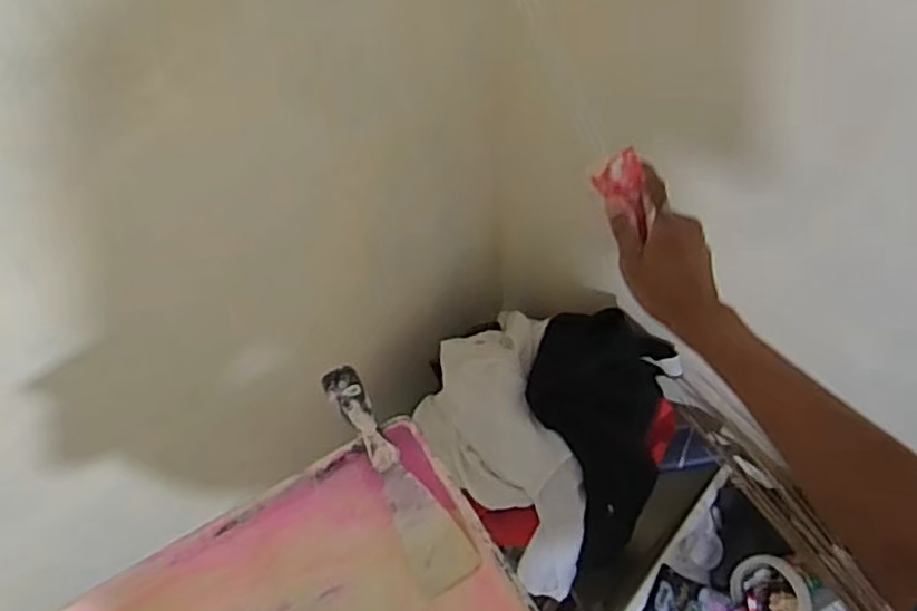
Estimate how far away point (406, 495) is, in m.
0.608
